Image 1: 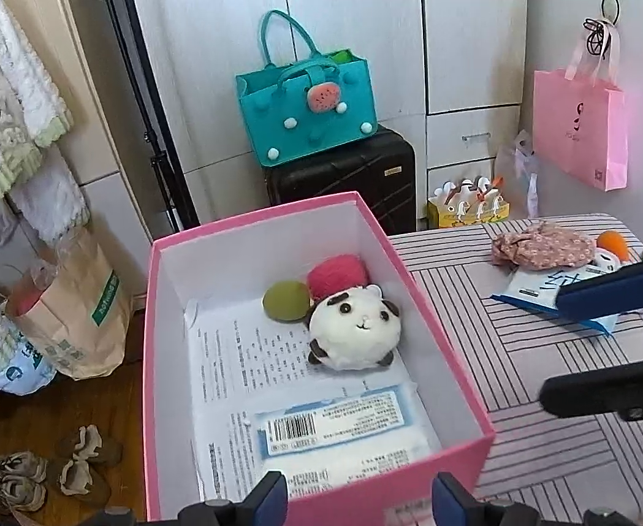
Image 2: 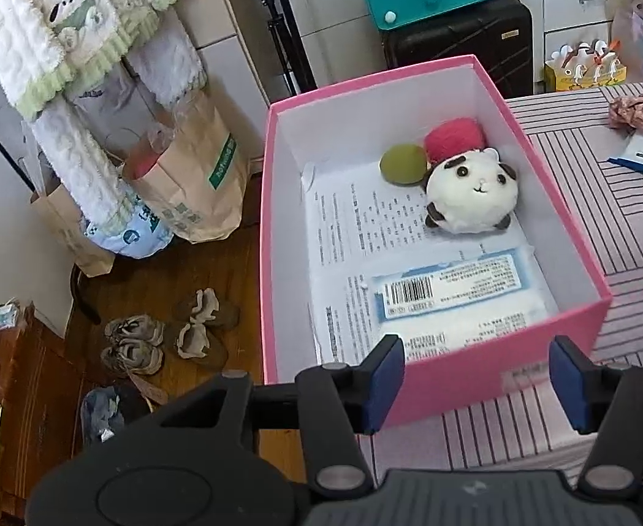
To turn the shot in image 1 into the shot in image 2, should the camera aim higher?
No.
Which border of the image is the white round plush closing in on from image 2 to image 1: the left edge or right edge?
Left edge.
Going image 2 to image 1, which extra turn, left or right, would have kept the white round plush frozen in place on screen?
Left.
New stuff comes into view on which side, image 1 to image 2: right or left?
Left.
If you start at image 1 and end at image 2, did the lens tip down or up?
Down.
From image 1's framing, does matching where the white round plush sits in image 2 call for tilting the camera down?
Yes.
